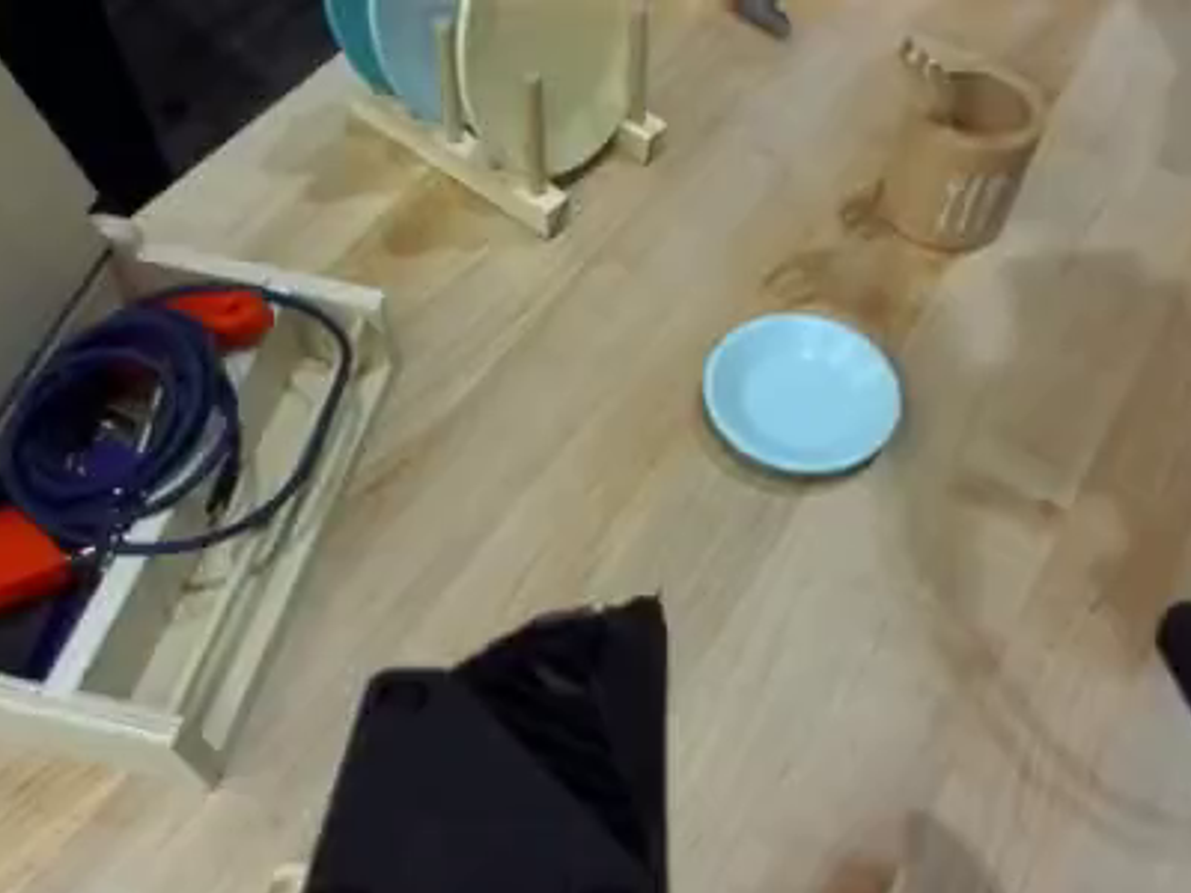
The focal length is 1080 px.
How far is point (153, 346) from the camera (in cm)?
36.8
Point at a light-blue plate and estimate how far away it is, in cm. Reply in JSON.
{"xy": [802, 376], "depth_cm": 44.7}
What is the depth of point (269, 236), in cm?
47.1
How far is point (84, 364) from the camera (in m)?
0.364
